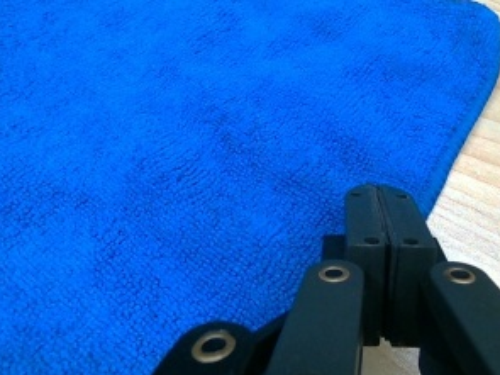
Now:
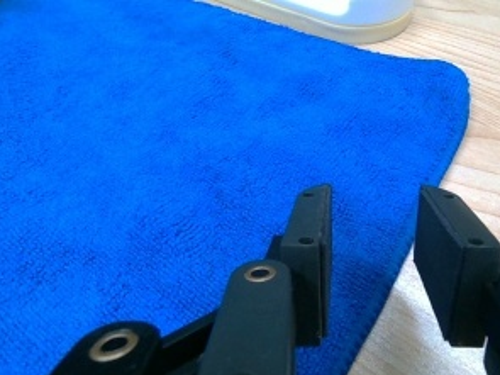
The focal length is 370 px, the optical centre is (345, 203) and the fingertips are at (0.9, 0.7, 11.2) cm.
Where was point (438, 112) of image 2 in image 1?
[468, 58]
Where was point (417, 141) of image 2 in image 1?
[444, 89]
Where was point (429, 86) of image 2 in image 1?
[459, 29]
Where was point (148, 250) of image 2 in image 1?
[147, 194]
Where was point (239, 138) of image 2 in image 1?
[248, 77]
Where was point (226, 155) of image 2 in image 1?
[233, 95]
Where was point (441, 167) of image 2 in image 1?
[470, 117]
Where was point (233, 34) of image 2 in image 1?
out of view
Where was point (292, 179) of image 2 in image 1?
[306, 124]
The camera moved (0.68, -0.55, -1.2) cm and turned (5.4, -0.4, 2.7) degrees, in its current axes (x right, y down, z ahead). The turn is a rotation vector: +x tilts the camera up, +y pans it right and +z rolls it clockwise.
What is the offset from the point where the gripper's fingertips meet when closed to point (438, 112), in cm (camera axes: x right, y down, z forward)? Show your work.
Match in image 1: (468, 58)
Lens distortion: small
Without the rotation = (468, 58) rotated by (-5.4, 0.4, -2.7) degrees = (461, 91)
Shift in x = 461 - 438 = 23 px
Pixels from centre = 461 - 345 = 116 px
Depth = (focal length * move right - pixels from centre * move ahead) / shift = (370 * 0.68 - 116 * (-1.2)) / 23 = (251.6 - (-139.2)) / 23 = 390.8 / 23 = 17.0 cm
Right of the camera = (x - centre x) * depth / focal length = (438 - 345) * 17.0 / 370 = 4.3 cm
Down from the camera = (y - centre y) * depth / focal length = (112 - 203) * 17.0 / 370 = -4.2 cm
Offset = (right, down, depth) - fingertips = (4.3, -4.2, 17.0) - (0.9, 0.7, 11.2) = (3.4, -4.9, 5.8) cm
Would closing now pinch that exact spot? no
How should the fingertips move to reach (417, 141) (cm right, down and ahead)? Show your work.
Match in image 1: (444, 89)
Lens distortion: small
Without the rotation = (444, 89) rotated by (-5.4, 0.4, -2.7) degrees = (440, 122)
Shift in x = 440 - 417 = 23 px
Pixels from centre = 440 - 345 = 95 px
Depth = (focal length * move right - pixels from centre * move ahead) / shift = (370 * 0.68 - 95 * (-1.2)) / 23 = (251.6 - (-114)) / 23 = 365.6 / 23 = 15.9 cm
Right of the camera = (x - centre x) * depth / focal length = (417 - 345) * 15.9 / 370 = 3.1 cm
Down from the camera = (y - centre y) * depth / focal length = (141 - 203) * 15.9 / 370 = -2.7 cm
Offset = (right, down, depth) - fingertips = (3.1, -2.7, 15.9) - (0.9, 0.7, 11.2) = (2.2, -3.4, 4.7) cm
Would closing now pinch that exact spot? no
